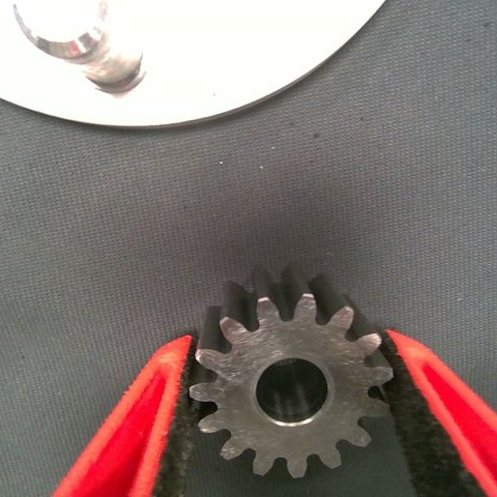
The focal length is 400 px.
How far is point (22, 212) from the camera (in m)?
0.10
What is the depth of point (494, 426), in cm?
6.5
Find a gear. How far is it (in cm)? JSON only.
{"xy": [294, 356], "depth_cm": 7.8}
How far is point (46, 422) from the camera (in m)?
0.11
